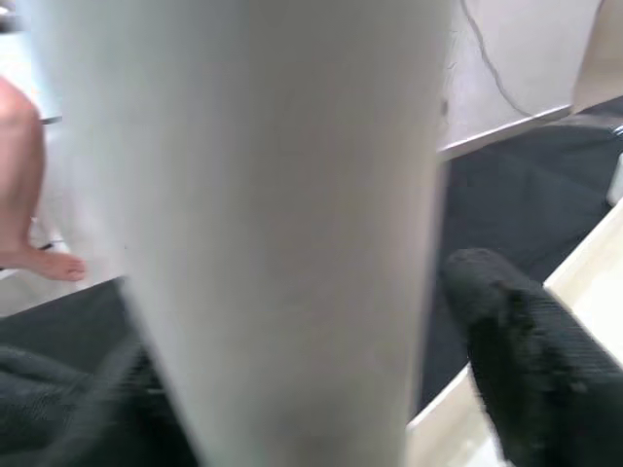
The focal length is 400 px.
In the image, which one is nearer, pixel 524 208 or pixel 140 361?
pixel 140 361

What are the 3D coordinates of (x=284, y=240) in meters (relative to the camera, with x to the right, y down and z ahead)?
(-0.003, 0.001, 0.050)

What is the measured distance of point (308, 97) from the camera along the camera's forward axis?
0.145 feet

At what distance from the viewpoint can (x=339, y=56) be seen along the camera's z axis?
43 millimetres

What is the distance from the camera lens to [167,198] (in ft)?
0.162

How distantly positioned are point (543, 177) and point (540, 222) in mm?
80

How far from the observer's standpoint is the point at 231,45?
4.3cm

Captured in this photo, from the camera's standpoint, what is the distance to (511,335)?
0.065m

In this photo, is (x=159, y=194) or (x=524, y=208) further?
(x=524, y=208)

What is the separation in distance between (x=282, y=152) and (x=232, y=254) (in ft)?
0.049

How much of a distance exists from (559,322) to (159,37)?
0.235 ft

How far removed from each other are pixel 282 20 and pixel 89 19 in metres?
0.020

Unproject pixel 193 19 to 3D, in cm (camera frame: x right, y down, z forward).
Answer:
(-1.3, -2.3, 4.2)

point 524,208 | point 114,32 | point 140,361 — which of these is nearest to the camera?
point 114,32

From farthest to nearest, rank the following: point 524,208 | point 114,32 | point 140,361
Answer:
1. point 524,208
2. point 140,361
3. point 114,32

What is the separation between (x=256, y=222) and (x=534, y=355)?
4.9cm

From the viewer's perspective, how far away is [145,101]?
4.5 cm

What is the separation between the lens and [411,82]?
0.047 metres

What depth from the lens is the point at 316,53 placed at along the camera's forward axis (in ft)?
0.140

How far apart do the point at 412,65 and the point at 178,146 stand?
2.9cm

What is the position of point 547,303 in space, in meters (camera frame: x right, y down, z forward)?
(0.042, 0.013, 0.071)

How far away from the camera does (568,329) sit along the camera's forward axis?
0.213 ft
